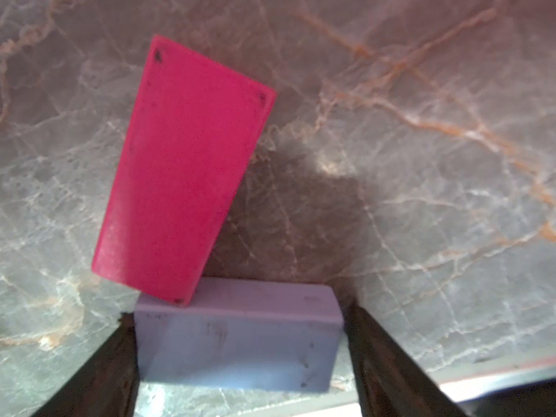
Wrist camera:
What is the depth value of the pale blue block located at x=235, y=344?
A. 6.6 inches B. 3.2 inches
B
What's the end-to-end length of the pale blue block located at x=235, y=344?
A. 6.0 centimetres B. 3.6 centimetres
A
